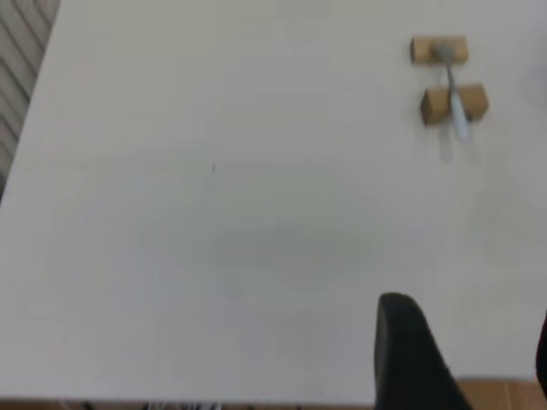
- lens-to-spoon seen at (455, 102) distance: 556 millimeters
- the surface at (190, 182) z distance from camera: 555 millimeters
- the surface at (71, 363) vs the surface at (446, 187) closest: the surface at (71, 363)
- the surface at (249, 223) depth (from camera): 532 millimeters
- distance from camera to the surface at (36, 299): 500 millimeters
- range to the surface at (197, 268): 510 millimeters
